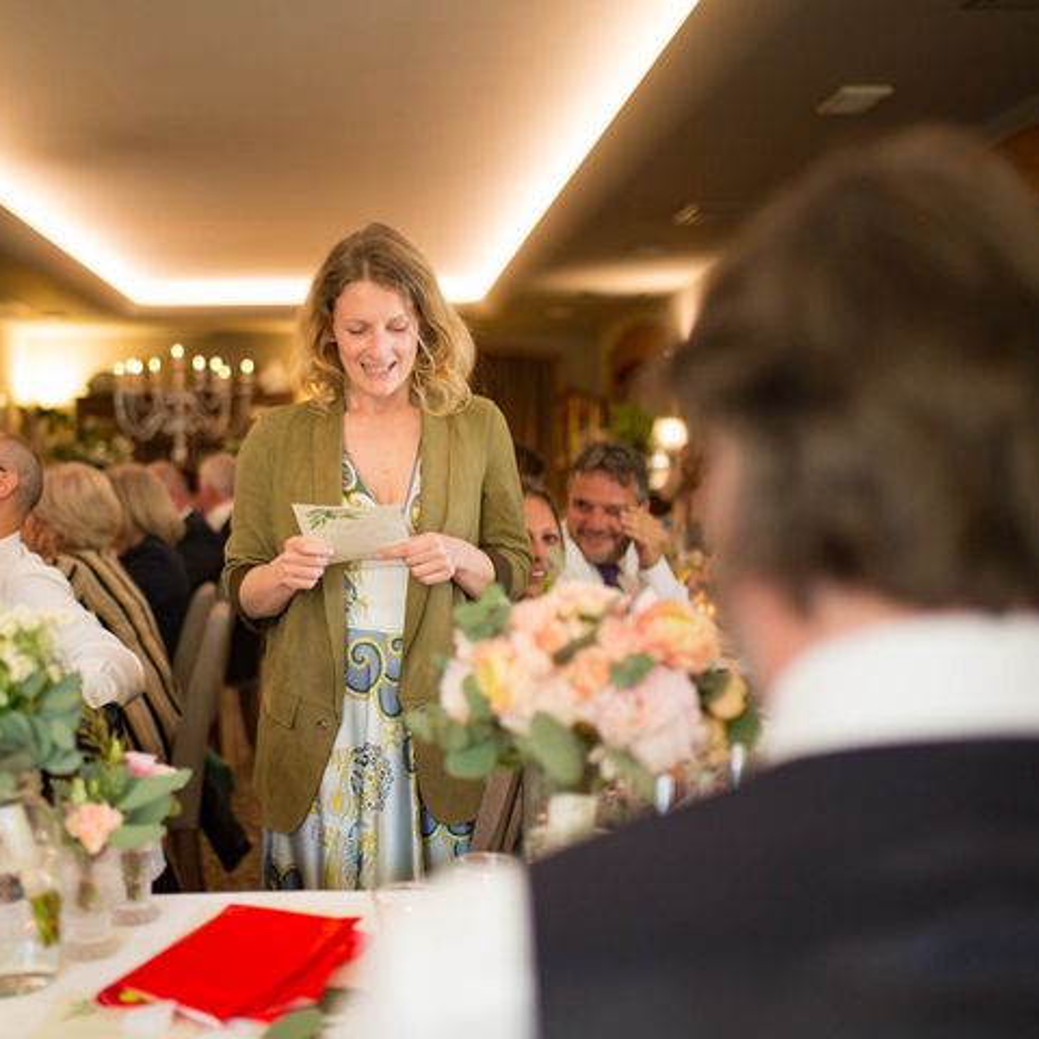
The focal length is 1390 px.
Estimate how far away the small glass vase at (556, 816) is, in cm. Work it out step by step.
Edge pixels: (530, 772), (530, 861)
Real size: about 9.1 cm
Apparent size = 861 - 772 = 89 px
Depth = focal length * real size / apparent size = 1390 * 9.1 / 89 = 142.1 cm
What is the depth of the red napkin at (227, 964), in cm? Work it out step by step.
Edge pixels: (97, 1001), (358, 919)
Real size: about 29.7 cm
Apparent size = sqrt((358 - 97)^2 + (1001 - 919)^2) = 274 px
Depth = focal length * real size / apparent size = 1390 * 29.7 / 274 = 150.7 cm
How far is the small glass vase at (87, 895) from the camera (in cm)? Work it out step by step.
Edge pixels: (79, 848), (79, 961)
Real size: about 12.8 cm
Apparent size = 961 - 848 = 113 px
Depth = focal length * real size / apparent size = 1390 * 12.8 / 113 = 157.5 cm
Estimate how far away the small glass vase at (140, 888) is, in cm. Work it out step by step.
Edge pixels: (142, 846), (140, 924)
Real size: about 9.6 cm
Apparent size = sqrt((142 - 140)^2 + (924 - 846)^2) = 78 px
Depth = focal length * real size / apparent size = 1390 * 9.6 / 78 = 171.1 cm
